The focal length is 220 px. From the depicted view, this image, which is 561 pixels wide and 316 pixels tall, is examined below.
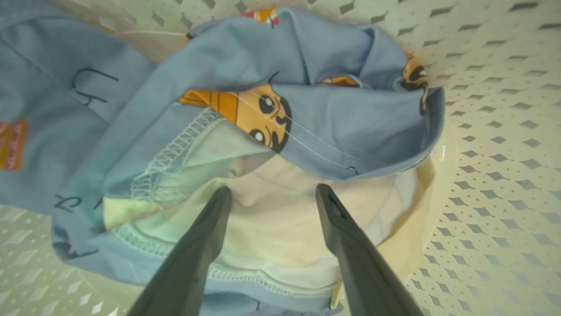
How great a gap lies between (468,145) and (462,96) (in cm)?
3.5

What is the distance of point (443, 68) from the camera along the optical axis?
95mm

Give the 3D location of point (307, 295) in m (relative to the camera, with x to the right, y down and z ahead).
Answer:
(0.015, 0.078, 0.118)

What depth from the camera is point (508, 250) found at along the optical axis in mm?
112

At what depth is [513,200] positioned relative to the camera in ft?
0.359

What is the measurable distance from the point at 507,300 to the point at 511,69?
125mm

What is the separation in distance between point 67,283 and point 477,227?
25.5cm

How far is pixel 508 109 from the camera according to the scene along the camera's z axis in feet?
0.319

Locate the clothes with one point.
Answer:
(307, 127)

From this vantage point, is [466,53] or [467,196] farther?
[467,196]

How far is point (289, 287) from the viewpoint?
0.368 ft

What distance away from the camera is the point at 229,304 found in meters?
0.117

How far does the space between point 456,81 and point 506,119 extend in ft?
0.106

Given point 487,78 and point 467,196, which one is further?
point 467,196

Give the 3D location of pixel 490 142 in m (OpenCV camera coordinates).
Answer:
(0.116, -0.005, 0.114)

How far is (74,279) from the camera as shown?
0.428 ft

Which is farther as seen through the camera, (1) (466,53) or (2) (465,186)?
(2) (465,186)

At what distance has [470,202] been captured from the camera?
0.130 metres
